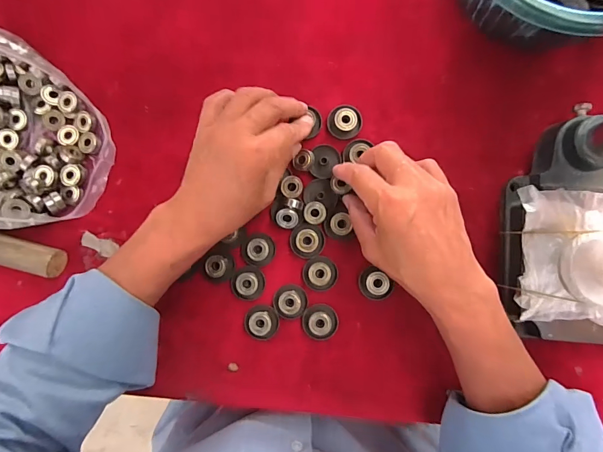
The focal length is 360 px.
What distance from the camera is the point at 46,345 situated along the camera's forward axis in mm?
265

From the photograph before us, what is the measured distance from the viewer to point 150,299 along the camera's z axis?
293mm

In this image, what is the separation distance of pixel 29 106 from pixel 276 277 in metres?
0.308

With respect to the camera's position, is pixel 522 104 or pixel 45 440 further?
pixel 522 104

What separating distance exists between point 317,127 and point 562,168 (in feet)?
0.726

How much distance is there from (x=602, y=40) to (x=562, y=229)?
0.638 ft

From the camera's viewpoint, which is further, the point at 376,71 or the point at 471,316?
the point at 376,71

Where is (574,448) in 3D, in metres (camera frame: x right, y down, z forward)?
(0.195, 0.159, 0.262)

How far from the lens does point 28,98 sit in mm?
367

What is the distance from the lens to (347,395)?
1.136 feet

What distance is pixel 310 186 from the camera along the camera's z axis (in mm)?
351

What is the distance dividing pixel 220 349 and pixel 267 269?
0.295 feet

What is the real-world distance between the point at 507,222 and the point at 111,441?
129.5cm

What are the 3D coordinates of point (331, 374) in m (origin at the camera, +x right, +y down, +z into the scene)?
(0.028, 0.140, 0.347)

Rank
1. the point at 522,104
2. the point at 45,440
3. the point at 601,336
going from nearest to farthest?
the point at 45,440, the point at 601,336, the point at 522,104

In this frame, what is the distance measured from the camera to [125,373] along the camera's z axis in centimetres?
29.9

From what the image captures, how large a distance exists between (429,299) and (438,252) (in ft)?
0.122

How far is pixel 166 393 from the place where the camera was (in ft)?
1.160

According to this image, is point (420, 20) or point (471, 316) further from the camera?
point (420, 20)

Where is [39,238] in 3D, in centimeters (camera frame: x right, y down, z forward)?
(-26.2, 1.2, 36.4)

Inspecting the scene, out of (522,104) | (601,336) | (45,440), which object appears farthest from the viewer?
(522,104)

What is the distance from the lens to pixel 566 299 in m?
0.301

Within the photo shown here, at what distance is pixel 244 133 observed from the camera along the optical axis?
0.283 metres
